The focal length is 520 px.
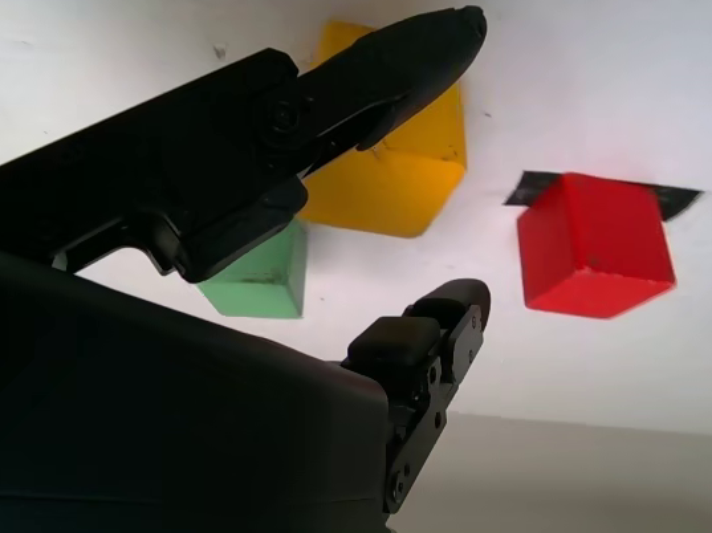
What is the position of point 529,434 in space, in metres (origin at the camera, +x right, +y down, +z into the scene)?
(0.261, 0.252, 0.795)

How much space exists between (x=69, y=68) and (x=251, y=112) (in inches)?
5.97

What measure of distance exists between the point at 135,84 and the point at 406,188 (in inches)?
4.66

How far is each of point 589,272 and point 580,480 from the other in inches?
27.52

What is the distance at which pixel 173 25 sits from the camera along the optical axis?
0.579 ft

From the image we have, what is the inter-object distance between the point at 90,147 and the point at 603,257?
200 mm

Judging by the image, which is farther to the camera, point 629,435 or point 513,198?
point 629,435

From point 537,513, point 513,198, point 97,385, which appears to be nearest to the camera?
point 97,385

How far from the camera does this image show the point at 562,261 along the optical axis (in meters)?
0.22

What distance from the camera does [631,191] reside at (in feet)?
0.78

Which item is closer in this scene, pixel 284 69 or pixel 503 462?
pixel 284 69

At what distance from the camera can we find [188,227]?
0.08 m

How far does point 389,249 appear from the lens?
0.31 m

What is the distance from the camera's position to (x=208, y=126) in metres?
0.08

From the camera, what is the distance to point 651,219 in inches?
9.07

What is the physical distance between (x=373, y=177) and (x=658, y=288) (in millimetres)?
140

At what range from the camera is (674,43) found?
0.17 metres

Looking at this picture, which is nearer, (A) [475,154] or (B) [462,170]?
(B) [462,170]

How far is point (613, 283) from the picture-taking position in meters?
0.22

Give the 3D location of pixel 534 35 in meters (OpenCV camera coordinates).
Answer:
(0.059, -0.077, 0.172)

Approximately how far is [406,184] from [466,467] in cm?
72.8

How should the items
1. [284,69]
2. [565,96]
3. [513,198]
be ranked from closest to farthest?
[284,69] < [565,96] < [513,198]

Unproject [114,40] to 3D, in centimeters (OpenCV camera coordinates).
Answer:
(-8.7, -8.2, 18.3)
